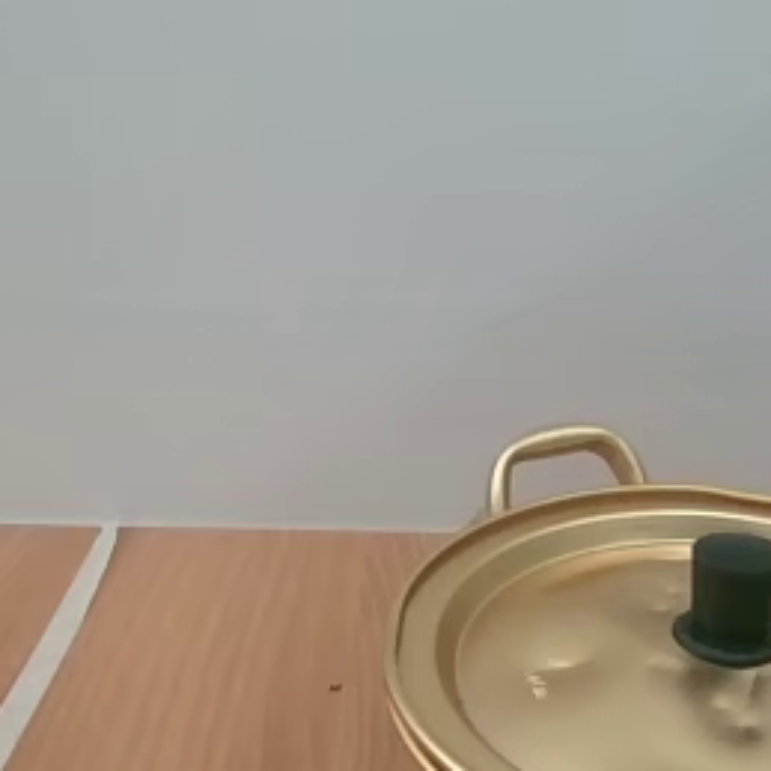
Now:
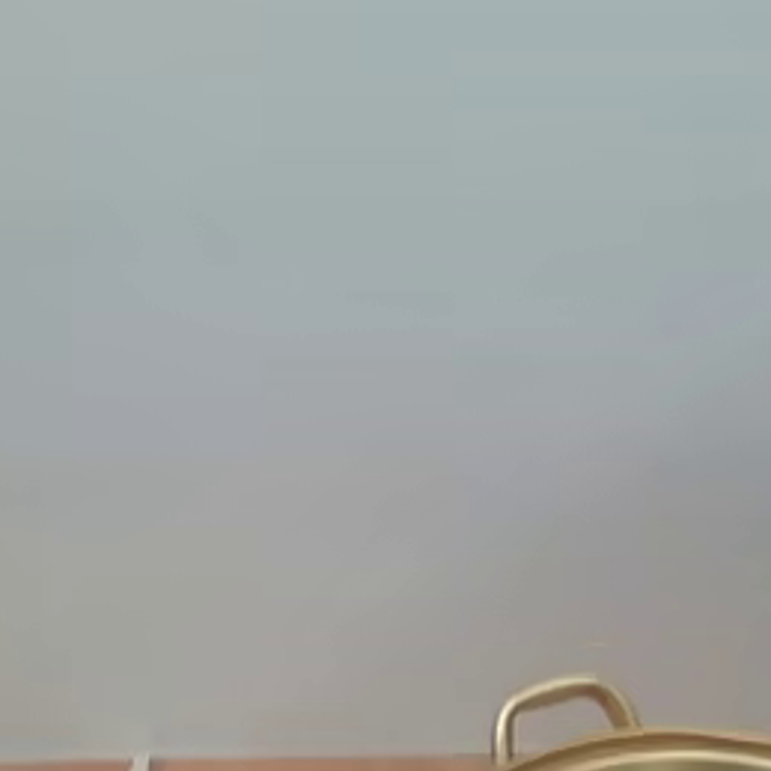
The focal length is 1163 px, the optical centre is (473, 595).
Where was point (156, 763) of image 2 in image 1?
[124, 532]
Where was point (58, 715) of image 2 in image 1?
[20, 476]
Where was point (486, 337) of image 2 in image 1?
[498, 57]
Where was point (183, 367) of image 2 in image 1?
[157, 78]
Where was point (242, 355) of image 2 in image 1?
[224, 66]
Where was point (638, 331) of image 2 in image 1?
[667, 58]
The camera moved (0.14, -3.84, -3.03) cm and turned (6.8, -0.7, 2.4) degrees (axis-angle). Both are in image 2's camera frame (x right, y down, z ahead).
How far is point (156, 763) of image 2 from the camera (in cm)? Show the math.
In image 1: (124, 532)
Lens distortion: small
Without the rotation = (124, 532) rotated by (-6.8, 0.7, -2.4) degrees = (140, 684)
Parallax in y = 684 - 763 = -79 px
Pixels from centre = 684 - 595 = 89 px
Depth = (focal length * move down - pixels from centre * move ahead) / parallax = (1163 * (-3.84) - 89 * (-3.03)) / (-79) = (-4465.92 - (-269.67)) / (-79) = -4196.25 / (-79) = 53.1 cm
